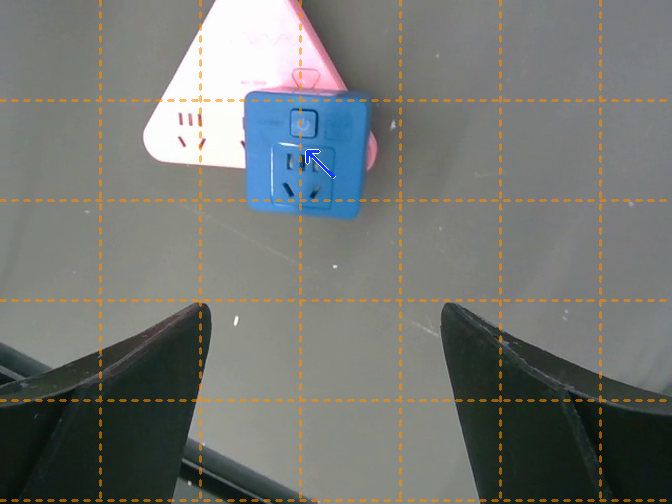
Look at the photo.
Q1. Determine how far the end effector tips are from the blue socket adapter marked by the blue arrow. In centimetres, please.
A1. roughly 8.6cm

